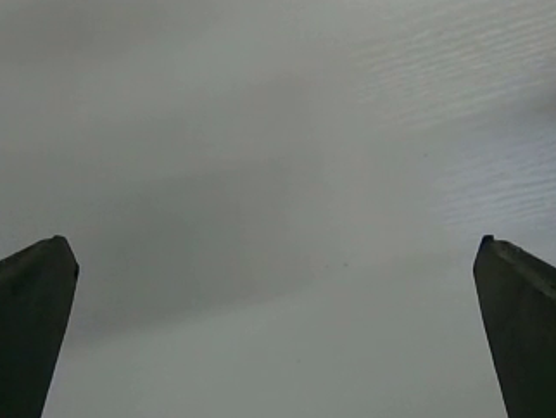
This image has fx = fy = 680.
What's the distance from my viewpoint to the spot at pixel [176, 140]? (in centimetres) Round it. I'd say 28 centimetres.
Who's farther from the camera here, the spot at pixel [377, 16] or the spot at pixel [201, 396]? It's the spot at pixel [201, 396].
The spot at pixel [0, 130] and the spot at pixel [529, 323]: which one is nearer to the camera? The spot at pixel [529, 323] is nearer the lens.
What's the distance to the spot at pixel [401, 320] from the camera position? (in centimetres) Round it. 31 centimetres from the camera.
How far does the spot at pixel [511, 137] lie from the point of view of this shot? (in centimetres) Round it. I'd say 29 centimetres.
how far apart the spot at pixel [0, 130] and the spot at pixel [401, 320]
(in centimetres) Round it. Roughly 19 centimetres in a straight line.
